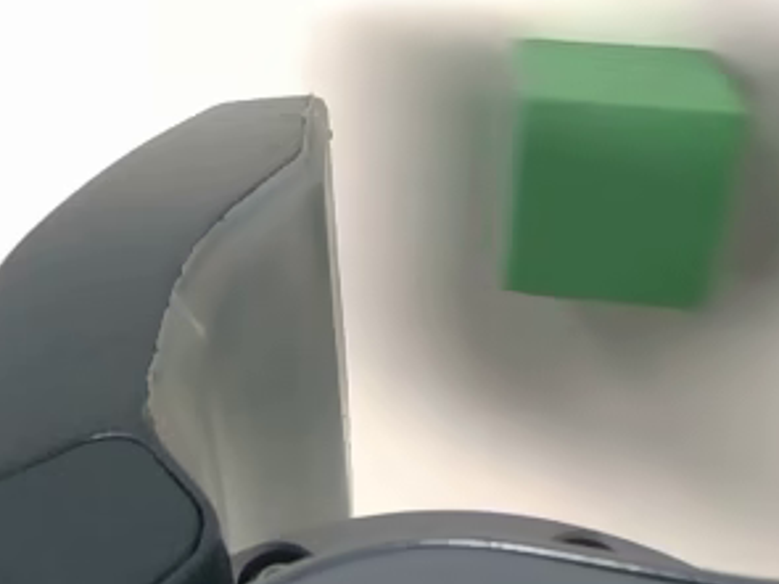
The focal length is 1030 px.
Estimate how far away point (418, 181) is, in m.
0.237
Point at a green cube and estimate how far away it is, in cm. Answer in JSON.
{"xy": [629, 133], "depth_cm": 18.1}
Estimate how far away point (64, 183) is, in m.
0.254
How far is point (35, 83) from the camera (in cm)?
24.4
